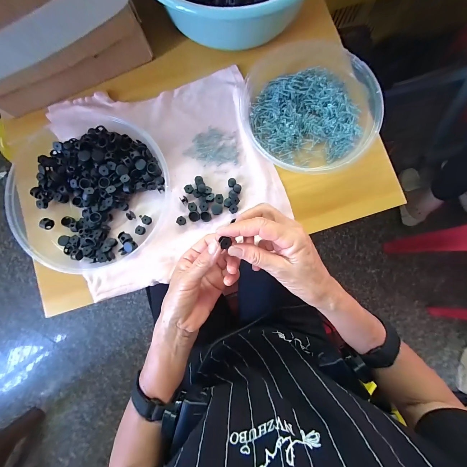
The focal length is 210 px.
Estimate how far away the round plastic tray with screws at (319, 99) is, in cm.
32.6
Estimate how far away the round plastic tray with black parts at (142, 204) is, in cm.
32.2
